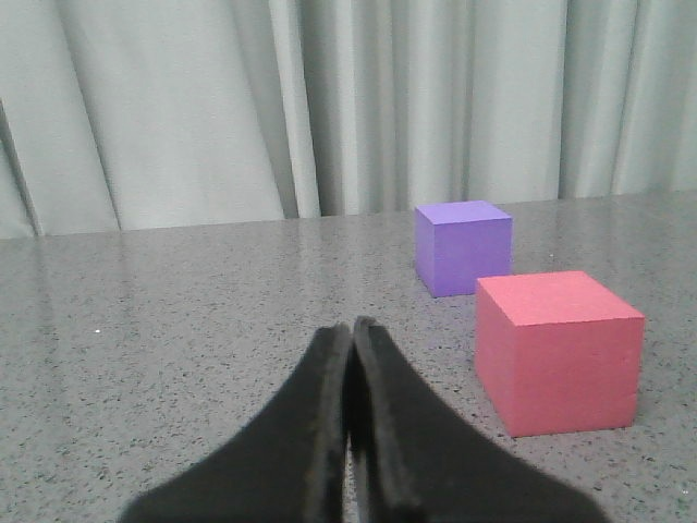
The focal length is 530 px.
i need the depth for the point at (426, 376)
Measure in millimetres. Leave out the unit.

308

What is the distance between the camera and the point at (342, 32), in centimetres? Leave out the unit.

60.8

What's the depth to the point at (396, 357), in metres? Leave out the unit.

0.098

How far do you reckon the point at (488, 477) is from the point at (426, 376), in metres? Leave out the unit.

0.255

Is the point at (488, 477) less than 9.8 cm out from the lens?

Yes

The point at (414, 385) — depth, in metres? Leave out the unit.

0.086

